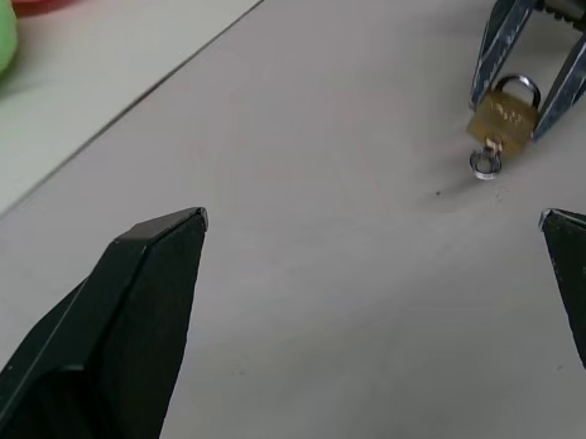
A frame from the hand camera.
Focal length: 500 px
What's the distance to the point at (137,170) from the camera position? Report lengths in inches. The depth is 9.2 in.
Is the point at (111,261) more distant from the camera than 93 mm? no
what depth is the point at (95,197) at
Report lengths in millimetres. The point at (95,197) sits about 227 mm away.
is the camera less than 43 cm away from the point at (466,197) yes
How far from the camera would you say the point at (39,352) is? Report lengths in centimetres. Maybe 6.2 cm.
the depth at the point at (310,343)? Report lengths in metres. I'd estimate 0.182 m.
